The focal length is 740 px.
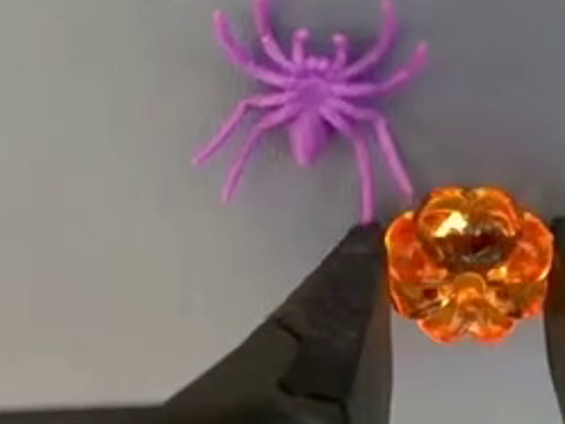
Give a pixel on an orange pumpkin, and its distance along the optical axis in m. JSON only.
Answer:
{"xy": [463, 261], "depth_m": 0.104}

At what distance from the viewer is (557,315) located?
9.2cm

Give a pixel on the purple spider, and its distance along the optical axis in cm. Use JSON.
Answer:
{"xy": [308, 103], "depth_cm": 9.9}

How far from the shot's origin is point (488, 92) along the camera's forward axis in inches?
3.73

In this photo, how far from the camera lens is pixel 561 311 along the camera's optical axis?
90 millimetres

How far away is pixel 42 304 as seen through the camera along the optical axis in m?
0.13

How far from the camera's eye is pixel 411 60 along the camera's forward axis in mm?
94

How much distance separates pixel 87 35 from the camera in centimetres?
9.9

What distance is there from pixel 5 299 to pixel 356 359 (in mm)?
79

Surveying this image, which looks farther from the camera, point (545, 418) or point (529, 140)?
point (545, 418)

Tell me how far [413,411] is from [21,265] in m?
0.07

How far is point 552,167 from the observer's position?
100 millimetres

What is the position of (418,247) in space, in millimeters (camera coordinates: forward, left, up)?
(105, -20, -5)

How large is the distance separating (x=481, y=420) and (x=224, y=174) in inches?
2.51

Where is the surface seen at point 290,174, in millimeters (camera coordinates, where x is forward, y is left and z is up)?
(107, -2, 5)

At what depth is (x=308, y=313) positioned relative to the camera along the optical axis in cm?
7.7

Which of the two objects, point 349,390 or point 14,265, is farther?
point 14,265

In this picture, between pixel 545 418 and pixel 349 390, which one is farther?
pixel 545 418

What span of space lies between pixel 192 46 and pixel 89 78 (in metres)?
0.01
